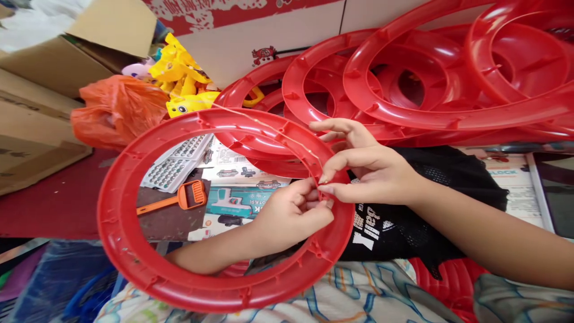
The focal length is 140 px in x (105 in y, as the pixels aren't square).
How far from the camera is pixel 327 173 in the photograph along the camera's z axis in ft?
0.440

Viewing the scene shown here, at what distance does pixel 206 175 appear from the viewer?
0.317 m

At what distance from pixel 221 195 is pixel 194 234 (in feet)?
0.324

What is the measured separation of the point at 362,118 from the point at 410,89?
20.6 centimetres

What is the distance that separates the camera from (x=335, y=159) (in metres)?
0.131

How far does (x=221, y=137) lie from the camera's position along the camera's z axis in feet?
0.923

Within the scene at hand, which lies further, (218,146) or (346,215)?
(218,146)

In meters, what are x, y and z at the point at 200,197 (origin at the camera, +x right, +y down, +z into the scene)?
(-0.181, 0.094, 0.290)

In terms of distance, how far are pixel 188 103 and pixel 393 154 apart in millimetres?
408

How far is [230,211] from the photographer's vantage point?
0.900 ft

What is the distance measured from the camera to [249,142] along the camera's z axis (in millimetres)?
259

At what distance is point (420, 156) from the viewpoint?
20.4 cm

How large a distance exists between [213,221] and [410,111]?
1.327 feet

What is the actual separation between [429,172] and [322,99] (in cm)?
29.7

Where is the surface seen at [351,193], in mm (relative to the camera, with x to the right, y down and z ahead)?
(52, 36, 125)

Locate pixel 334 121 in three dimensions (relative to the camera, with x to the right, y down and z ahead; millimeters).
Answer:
(41, -50, 135)

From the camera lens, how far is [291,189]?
151 millimetres

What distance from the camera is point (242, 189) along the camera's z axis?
0.954 ft

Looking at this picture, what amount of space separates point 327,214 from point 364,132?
108 mm
